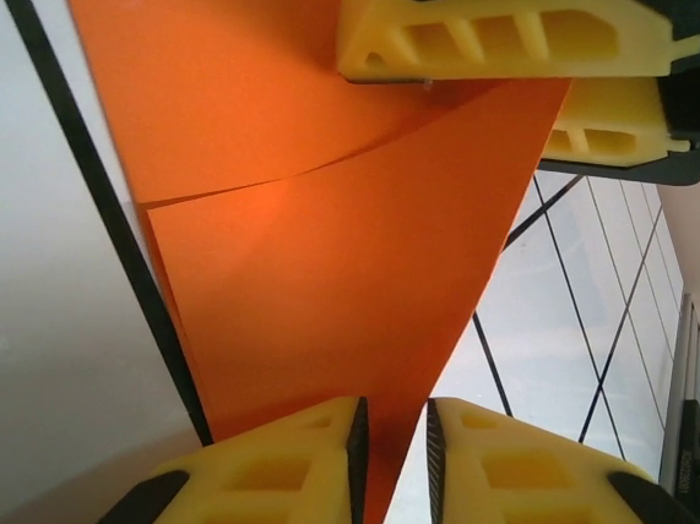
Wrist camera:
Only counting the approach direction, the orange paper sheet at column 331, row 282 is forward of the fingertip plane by 1.0 inches.
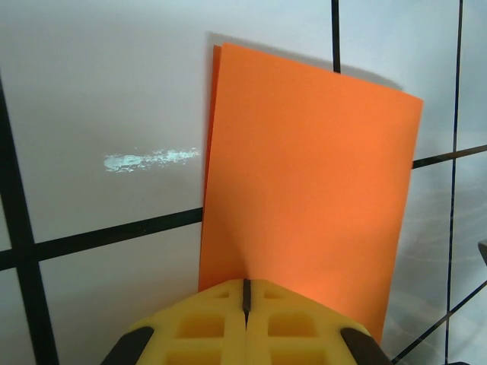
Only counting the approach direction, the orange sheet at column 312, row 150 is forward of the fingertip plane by 1.2 inches.
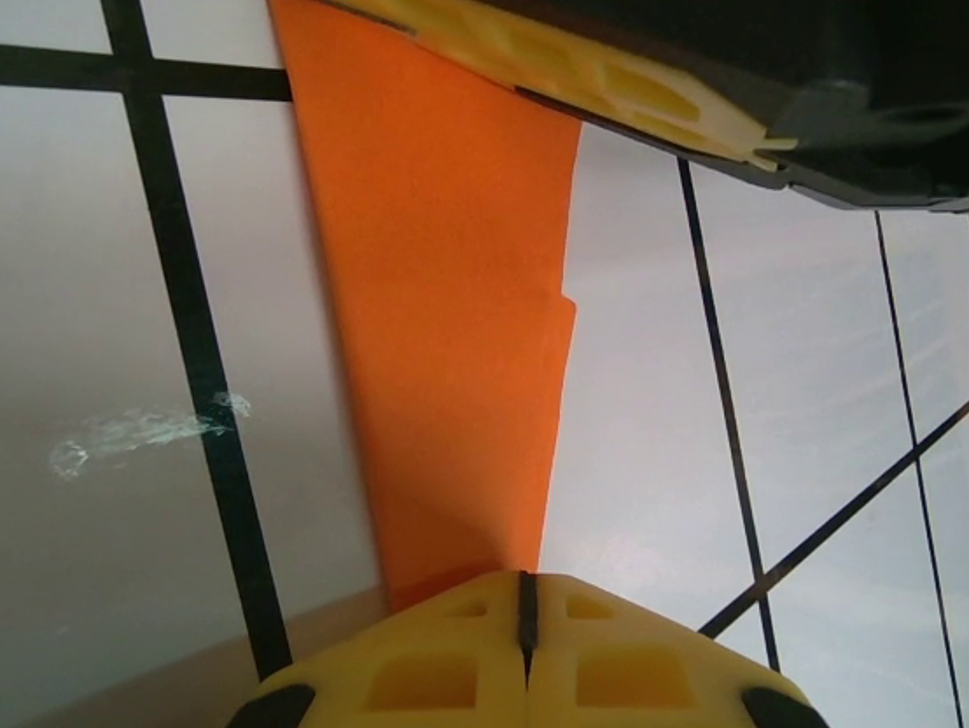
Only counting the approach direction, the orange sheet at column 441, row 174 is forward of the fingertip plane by 1.1 inches.
